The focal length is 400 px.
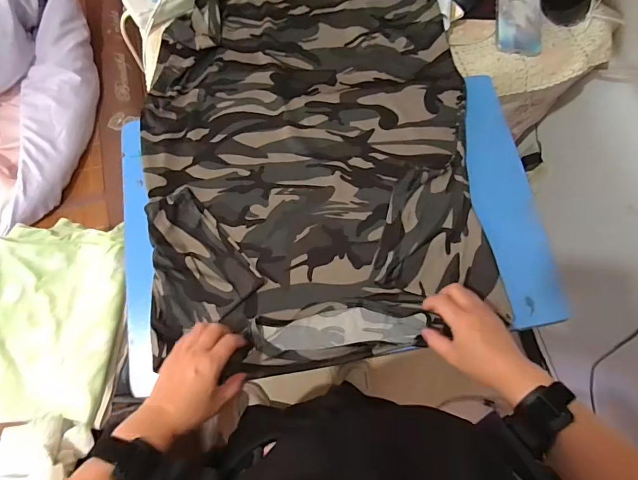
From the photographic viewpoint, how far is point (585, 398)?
3.124 feet

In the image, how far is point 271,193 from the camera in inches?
22.85

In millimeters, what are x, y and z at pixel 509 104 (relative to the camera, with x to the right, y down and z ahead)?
(371, -267, 770)

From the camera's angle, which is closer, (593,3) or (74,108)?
(593,3)

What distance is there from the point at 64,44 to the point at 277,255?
0.816m

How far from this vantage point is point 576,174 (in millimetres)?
918

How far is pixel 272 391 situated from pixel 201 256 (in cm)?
77.1

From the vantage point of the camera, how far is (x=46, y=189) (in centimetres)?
86.4

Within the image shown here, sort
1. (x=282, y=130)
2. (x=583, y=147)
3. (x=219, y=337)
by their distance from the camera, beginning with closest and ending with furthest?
1. (x=219, y=337)
2. (x=282, y=130)
3. (x=583, y=147)

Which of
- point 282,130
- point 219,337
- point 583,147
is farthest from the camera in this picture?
point 583,147

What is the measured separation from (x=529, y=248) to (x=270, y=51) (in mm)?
510

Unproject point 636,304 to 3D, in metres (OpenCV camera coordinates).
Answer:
(0.645, 0.129, 0.839)

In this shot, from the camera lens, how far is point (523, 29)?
2.253 feet

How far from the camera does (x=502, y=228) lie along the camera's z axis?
0.604 m

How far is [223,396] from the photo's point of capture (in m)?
0.446

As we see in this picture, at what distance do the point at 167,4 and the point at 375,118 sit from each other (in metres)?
0.403

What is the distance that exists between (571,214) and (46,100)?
1.261 meters

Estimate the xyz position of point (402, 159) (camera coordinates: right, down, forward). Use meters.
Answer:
(0.127, -0.124, 0.602)

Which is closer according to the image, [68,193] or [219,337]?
[219,337]

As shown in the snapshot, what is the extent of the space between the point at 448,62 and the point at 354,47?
0.161 m

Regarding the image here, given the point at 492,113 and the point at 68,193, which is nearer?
the point at 492,113

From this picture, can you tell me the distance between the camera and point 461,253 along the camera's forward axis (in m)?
0.571

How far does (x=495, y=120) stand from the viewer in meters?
0.625
